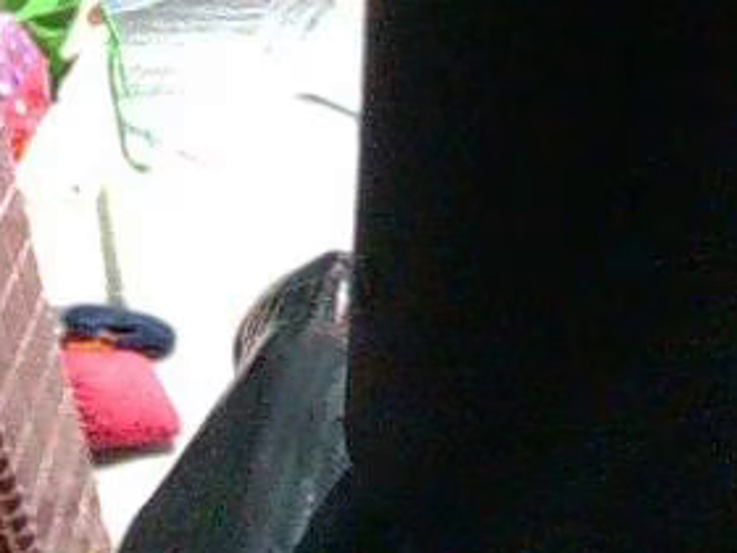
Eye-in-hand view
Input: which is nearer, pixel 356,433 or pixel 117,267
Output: pixel 356,433
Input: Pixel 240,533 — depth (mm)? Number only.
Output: 62
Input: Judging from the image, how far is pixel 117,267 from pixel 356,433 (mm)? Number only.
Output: 1251
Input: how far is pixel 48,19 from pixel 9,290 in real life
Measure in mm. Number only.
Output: 438
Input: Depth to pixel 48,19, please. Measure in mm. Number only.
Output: 1065
